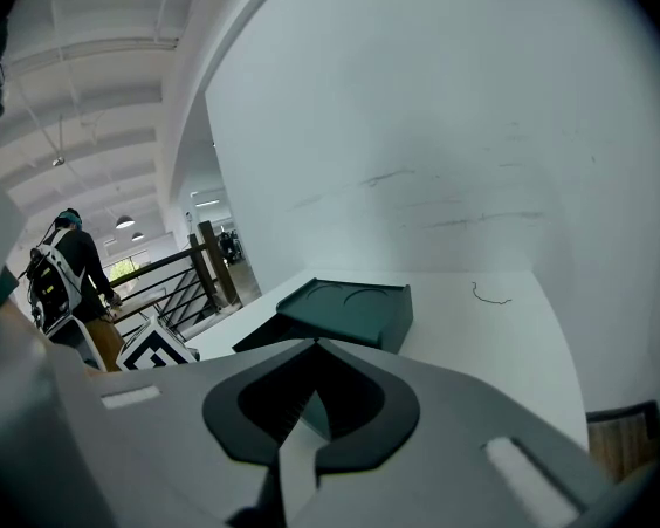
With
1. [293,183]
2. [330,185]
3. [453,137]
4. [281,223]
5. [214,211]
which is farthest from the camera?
[214,211]

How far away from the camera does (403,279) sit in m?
0.495

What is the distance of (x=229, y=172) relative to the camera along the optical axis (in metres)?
0.892

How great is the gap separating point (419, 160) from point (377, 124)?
0.151 m

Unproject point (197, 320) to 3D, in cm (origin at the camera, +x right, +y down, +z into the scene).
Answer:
(-182.2, 80.1, 203.4)

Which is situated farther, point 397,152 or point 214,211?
point 214,211

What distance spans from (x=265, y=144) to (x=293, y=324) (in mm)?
735

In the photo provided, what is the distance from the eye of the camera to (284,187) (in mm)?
682

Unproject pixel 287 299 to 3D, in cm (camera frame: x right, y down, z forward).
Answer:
(-9.6, 8.0, 38.9)

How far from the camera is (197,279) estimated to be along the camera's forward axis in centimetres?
205.7

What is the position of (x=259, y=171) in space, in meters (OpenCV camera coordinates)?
(-0.331, -0.435, 0.733)

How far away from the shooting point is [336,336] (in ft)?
0.890

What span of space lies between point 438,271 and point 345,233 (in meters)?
0.315

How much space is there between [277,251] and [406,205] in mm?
658

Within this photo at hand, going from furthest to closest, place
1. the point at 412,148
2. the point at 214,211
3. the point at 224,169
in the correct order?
the point at 214,211
the point at 224,169
the point at 412,148

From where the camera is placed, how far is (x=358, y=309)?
30.3cm

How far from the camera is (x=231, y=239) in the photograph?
193.30 inches

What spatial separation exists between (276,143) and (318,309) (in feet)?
2.181

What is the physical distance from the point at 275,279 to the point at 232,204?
0.567m

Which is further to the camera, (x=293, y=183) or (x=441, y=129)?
(x=293, y=183)

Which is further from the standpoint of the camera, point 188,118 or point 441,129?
point 188,118

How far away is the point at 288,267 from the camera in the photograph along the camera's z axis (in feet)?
2.925

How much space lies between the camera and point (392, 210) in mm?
475
